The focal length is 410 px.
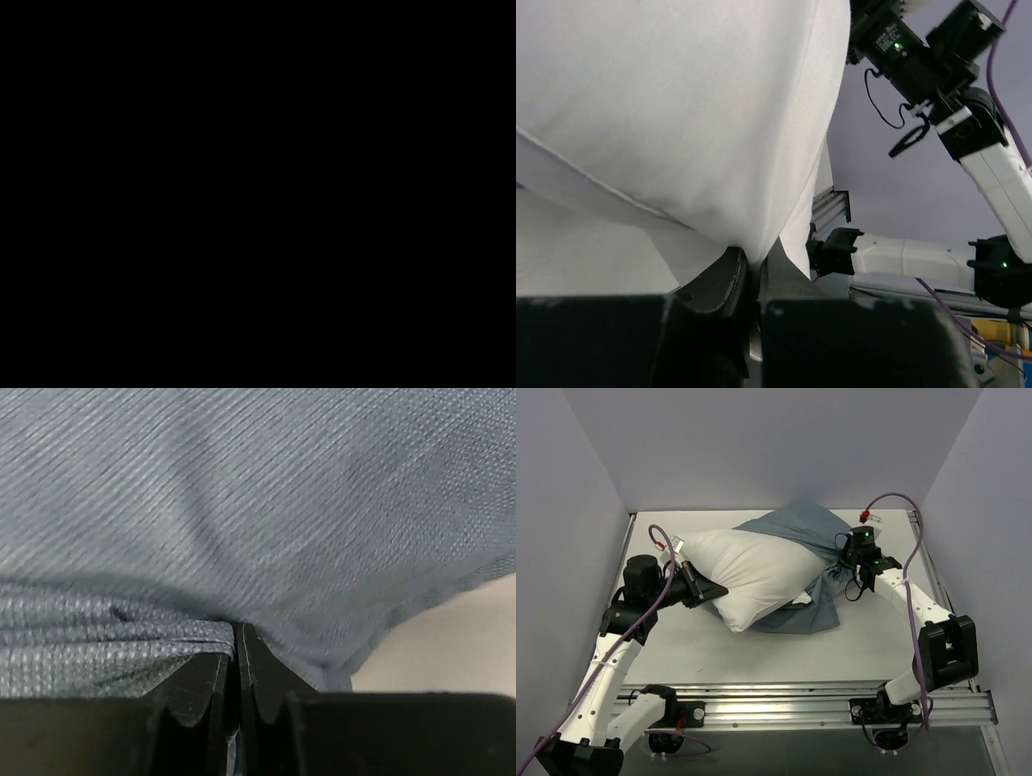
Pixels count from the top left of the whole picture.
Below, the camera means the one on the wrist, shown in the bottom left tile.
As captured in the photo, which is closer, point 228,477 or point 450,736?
point 450,736

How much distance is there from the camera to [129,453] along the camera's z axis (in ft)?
0.420

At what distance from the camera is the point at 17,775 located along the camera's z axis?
0.096 feet

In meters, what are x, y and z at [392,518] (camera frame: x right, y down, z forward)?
(0.051, -0.024, 0.159)

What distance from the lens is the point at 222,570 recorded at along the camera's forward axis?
137 mm

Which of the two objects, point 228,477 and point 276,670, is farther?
point 228,477

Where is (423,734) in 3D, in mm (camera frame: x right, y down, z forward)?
(13, 12, 32)

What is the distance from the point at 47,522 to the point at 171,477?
0.041 meters

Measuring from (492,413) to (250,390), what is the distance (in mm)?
94

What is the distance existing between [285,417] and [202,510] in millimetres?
44

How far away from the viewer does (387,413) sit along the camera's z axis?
0.150 meters

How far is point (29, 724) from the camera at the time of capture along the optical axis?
32 millimetres

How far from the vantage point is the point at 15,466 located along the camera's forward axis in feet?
0.397

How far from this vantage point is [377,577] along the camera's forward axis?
0.165 m

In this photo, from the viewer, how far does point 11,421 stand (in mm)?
124

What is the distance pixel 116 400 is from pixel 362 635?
132 mm

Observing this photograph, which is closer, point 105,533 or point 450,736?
point 450,736
